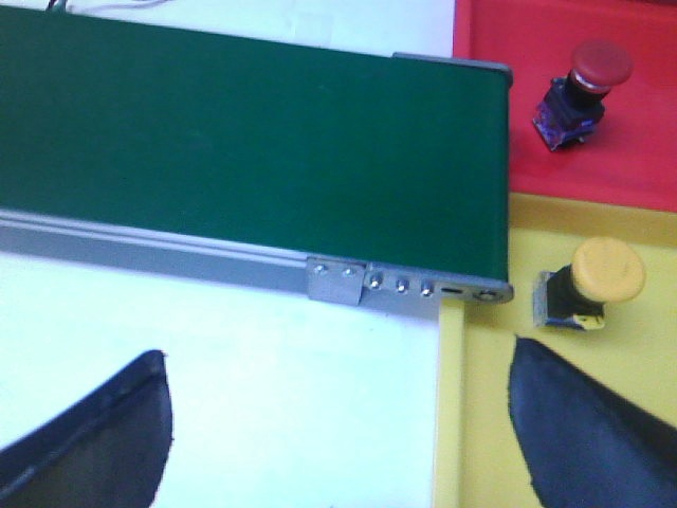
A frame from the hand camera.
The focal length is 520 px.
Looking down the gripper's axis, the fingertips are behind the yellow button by 0.16 m.
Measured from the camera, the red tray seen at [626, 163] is 0.40 m away.
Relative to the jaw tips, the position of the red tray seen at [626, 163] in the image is higher.
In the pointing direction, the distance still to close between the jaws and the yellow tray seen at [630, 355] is 0.19 m.
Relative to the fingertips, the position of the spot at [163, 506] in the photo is lower.
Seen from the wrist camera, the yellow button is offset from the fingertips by 0.14 m right.
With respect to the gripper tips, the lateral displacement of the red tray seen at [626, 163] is 0.22 m right.
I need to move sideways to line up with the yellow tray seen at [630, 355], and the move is 0.19 m right.
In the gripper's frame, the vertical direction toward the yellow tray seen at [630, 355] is down.
